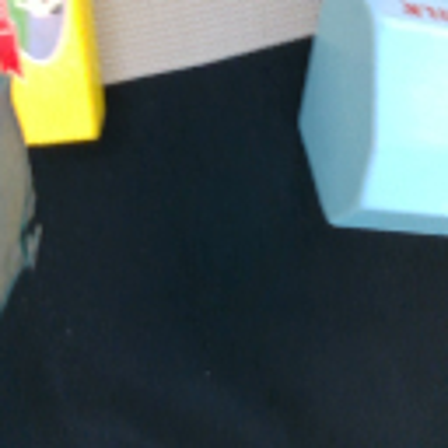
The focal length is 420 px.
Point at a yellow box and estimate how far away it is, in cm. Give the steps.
Location: (61, 96)
Opposite edges: (24, 72), (94, 69)
Size in pixels = sqrt((94 - 24)^2 + (72 - 69)^2) = 70 px
Physical size: about 2.6 cm
Distance from the camera = focal length * physical size / size in pixels = 420 * 2.6 / 70 = 15.6 cm
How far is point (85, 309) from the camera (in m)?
0.224
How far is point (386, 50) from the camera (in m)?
0.130
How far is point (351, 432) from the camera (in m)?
0.253
